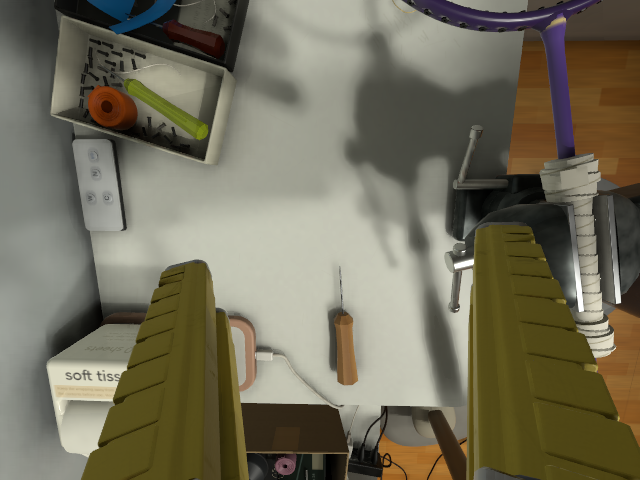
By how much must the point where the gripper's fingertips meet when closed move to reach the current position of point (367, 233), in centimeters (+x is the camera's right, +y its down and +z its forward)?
(3.7, -2.6, 14.0)

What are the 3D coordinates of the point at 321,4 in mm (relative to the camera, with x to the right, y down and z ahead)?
(1, -200, 247)

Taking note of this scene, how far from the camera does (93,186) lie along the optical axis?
27.5cm

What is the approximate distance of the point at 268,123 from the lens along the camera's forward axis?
0.267m

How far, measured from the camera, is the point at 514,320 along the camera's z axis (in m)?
0.076

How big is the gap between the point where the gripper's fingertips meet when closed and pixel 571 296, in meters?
0.126

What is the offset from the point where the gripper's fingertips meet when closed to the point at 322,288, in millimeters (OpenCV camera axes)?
(-7, 30, 152)

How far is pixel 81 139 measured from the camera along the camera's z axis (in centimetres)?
26.7

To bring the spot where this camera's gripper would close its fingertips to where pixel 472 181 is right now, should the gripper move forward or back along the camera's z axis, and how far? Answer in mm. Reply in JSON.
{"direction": "forward", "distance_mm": 90}

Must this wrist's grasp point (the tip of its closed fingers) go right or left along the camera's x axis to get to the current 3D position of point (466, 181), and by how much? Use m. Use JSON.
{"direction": "right", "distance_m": 0.108}

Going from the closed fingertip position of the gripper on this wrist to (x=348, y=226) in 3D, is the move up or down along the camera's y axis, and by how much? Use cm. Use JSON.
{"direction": "up", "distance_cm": 3.3}

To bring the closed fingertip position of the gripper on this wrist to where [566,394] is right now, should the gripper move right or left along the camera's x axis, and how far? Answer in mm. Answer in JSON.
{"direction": "right", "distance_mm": 38}

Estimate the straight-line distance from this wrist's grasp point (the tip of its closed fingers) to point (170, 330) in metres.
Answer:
0.078

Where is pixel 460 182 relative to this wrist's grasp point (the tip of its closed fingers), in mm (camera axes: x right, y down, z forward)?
(103, -66, 89)

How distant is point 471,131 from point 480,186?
5.3 centimetres

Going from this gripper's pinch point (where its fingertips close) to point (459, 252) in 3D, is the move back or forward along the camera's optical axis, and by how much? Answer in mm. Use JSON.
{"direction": "forward", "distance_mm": 40}

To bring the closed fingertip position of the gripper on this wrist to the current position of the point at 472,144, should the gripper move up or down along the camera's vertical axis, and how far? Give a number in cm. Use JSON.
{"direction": "up", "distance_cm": 8.8}

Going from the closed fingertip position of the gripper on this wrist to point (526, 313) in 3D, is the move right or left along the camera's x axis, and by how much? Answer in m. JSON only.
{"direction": "right", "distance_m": 0.044}
